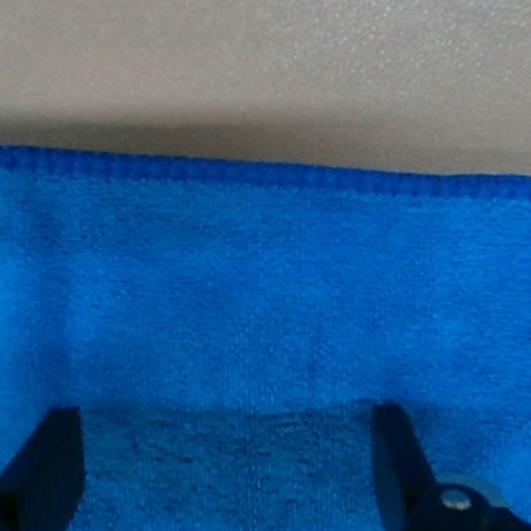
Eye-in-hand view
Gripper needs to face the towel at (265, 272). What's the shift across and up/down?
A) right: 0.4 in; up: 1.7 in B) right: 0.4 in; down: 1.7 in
A
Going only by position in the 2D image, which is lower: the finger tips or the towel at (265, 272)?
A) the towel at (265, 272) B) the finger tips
B
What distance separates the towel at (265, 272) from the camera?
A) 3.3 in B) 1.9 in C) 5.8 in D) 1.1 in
C
